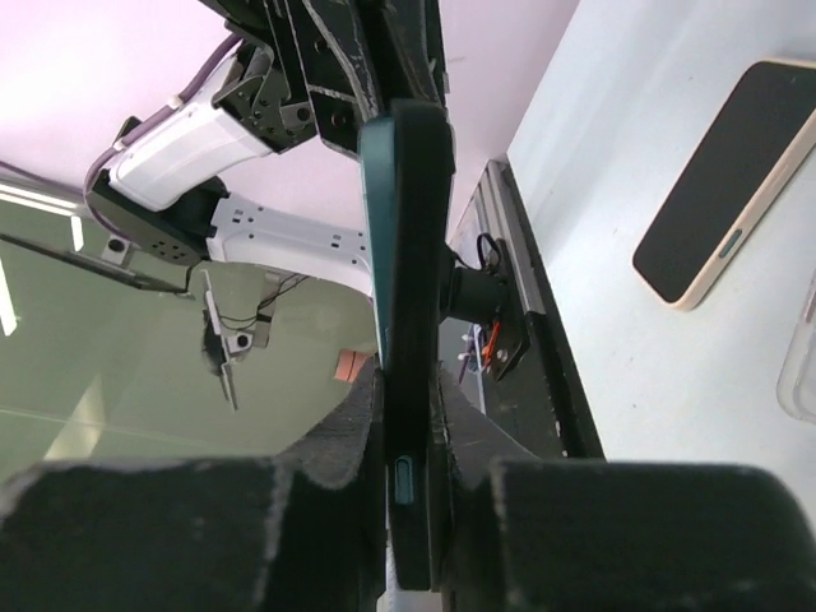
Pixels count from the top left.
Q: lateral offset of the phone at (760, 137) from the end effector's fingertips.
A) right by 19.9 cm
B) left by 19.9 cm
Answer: A
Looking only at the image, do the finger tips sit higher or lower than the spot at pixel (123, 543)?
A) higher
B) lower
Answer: A
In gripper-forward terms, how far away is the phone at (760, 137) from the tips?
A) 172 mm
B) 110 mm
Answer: A
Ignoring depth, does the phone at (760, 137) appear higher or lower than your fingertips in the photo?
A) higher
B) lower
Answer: A
